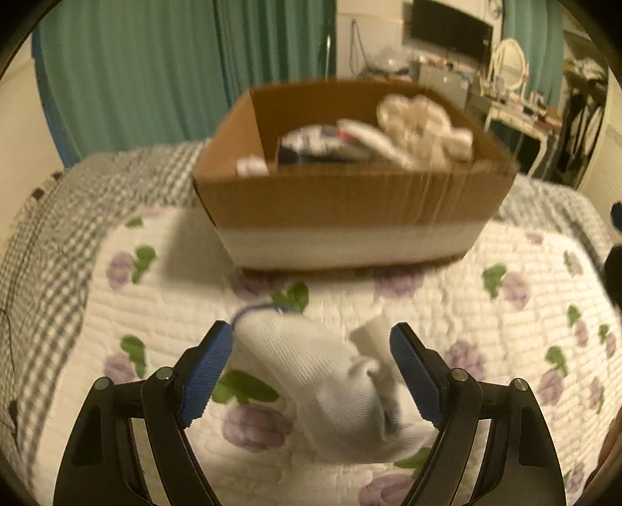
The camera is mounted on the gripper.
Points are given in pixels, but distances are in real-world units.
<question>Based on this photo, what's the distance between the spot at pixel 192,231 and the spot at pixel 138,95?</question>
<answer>1122mm</answer>
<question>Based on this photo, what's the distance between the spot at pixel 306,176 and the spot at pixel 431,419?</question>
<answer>119mm</answer>
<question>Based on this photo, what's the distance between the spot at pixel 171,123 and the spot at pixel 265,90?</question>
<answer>1236mm</answer>
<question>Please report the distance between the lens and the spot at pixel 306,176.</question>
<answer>113mm</answer>
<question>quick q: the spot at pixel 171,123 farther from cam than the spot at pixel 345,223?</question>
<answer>yes</answer>
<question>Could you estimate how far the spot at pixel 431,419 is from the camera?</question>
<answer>63mm</answer>
